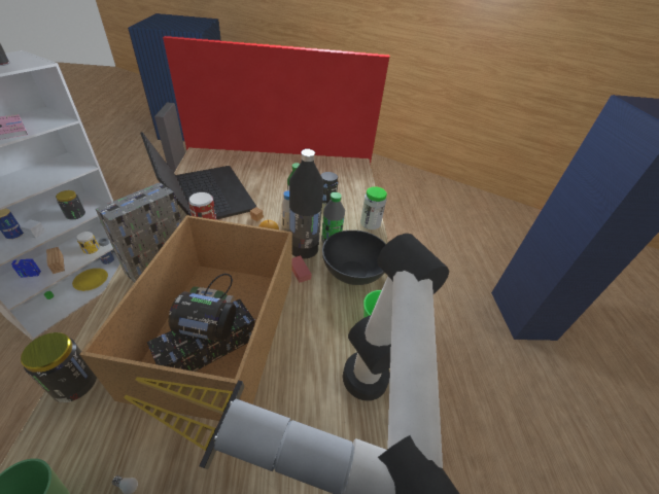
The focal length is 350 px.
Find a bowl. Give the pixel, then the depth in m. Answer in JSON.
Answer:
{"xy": [353, 256], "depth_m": 1.013}

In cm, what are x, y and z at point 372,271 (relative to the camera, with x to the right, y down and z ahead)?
(12.0, 6.8, 97.5)

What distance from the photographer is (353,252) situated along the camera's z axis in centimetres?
101.4

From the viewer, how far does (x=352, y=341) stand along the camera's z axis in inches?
25.60

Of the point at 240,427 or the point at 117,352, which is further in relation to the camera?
the point at 117,352

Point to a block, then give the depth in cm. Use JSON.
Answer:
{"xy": [300, 270], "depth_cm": 93.6}

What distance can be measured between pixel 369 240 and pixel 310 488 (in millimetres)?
614

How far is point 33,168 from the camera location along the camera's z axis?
1.52 m

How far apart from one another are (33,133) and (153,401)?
1271 mm

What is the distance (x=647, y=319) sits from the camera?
2.03 meters

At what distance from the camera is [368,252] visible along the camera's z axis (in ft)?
3.30

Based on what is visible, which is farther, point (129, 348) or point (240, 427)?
point (129, 348)

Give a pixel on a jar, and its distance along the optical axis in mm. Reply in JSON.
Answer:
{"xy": [58, 366], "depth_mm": 596}

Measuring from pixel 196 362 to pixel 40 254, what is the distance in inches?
61.33

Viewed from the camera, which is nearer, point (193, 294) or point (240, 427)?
point (240, 427)

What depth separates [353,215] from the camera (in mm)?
1176

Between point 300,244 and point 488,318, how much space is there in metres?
1.44

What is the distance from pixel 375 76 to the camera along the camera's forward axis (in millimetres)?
1267

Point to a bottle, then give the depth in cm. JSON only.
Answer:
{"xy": [306, 207], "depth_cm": 87.9}

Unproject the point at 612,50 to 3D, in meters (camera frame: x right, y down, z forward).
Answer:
(1.717, -1.191, 2.101)

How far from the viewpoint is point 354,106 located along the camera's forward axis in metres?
1.34
